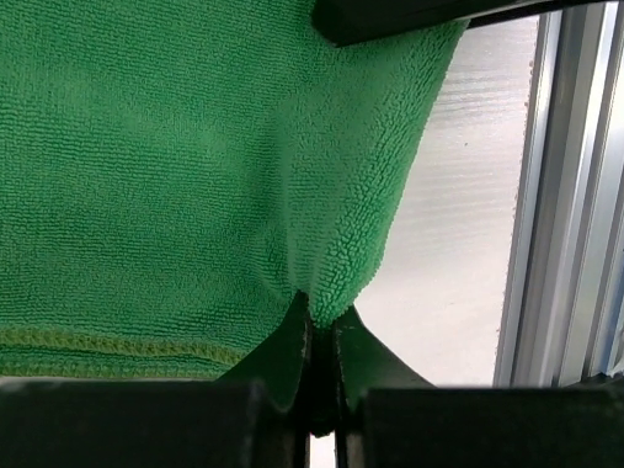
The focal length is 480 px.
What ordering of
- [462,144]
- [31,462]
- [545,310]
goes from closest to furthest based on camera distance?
1. [31,462]
2. [462,144]
3. [545,310]

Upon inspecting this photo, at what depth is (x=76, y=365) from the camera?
16.4cm

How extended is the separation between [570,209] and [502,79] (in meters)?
0.094

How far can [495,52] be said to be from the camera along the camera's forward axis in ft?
0.699

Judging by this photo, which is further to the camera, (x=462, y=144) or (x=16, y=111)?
(x=462, y=144)

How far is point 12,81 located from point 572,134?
254 mm

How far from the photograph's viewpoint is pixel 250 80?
0.163 metres

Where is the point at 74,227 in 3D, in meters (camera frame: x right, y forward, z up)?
(-0.076, 0.157, 0.002)

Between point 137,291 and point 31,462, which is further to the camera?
point 137,291

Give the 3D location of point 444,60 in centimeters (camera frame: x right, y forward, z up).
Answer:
(3.7, 13.4, 4.9)

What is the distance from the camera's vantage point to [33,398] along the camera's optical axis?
0.116 feet

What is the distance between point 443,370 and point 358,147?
0.168 m

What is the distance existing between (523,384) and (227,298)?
21.7cm

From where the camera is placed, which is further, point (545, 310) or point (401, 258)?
point (545, 310)

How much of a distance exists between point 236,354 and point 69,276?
0.062m

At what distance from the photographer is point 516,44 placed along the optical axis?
0.217 metres

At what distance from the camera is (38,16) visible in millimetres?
138

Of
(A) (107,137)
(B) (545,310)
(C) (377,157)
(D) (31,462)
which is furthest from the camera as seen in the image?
(B) (545,310)

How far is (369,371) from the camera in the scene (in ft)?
0.279

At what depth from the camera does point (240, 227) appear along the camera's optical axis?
17.2 centimetres

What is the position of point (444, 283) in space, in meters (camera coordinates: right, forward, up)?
(0.067, 0.239, -0.025)

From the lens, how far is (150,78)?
153 mm

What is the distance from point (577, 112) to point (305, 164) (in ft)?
0.585
